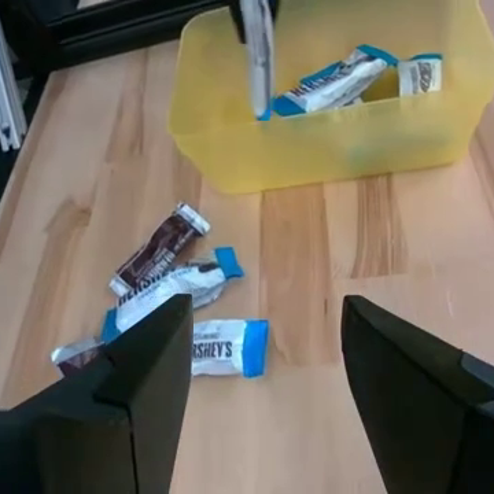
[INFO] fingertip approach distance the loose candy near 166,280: 14.7 cm
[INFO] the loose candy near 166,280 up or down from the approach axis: down
